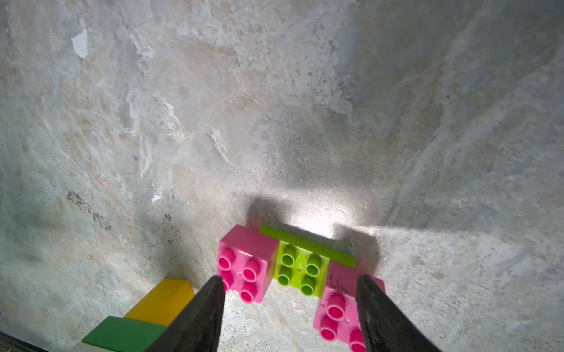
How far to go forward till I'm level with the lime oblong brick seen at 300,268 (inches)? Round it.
approx. 1 in
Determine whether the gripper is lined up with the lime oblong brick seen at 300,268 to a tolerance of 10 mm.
no
